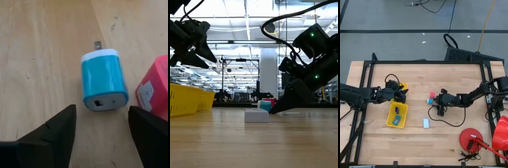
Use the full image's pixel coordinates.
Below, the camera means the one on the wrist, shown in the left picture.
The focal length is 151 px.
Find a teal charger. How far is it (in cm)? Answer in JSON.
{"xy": [103, 80], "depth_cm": 9.3}
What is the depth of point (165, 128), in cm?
6.9
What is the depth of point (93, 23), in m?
0.17
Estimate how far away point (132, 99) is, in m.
0.12
